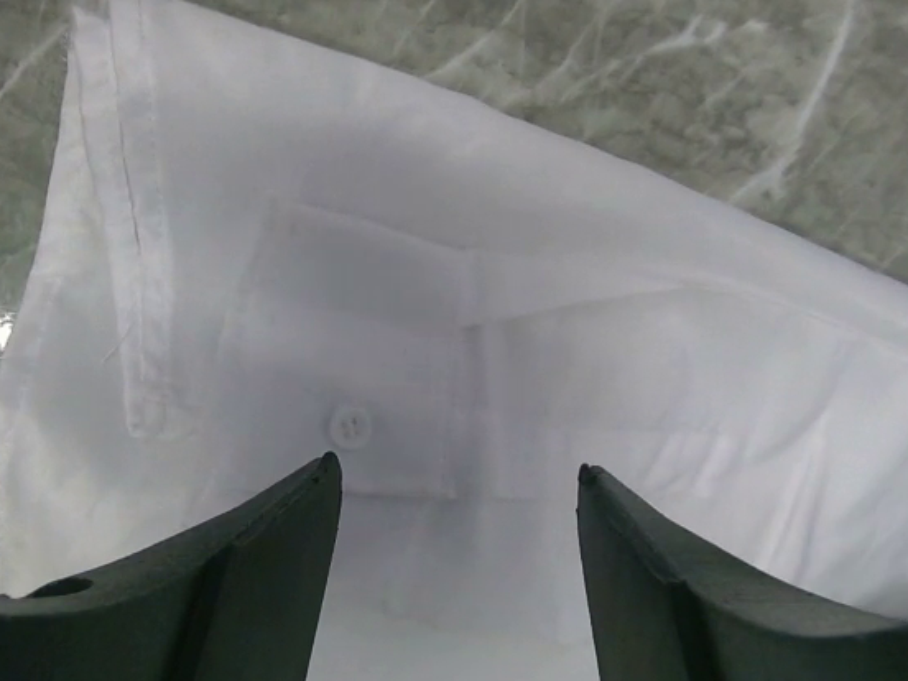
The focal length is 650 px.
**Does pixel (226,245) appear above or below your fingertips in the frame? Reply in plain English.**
Pixel (226,245) appears above the fingertips in the frame.

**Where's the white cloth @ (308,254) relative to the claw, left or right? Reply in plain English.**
For alignment with the white cloth, the direction of travel is left.

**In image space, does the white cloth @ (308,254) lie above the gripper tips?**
Yes.

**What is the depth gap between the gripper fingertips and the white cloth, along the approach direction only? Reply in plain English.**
Projected onto the approach axis, the distance from the fingertips to the white cloth comes to 0.059 metres.

